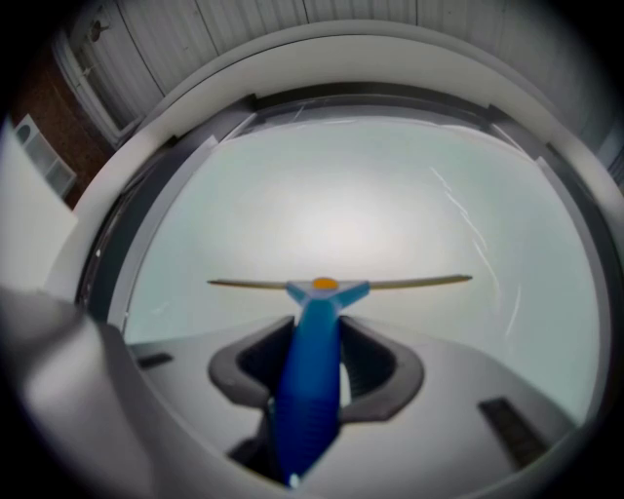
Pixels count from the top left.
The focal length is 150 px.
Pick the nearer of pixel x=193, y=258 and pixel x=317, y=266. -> Pixel x=317, y=266 is nearer.
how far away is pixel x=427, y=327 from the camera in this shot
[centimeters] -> Estimated at 13.1 centimeters.
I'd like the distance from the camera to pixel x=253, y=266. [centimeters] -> About 20.7 centimeters.
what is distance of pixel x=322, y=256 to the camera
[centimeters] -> 19.6 centimeters.
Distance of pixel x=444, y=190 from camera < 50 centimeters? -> yes
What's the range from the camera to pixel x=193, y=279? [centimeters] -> Depth: 21.6 centimeters.
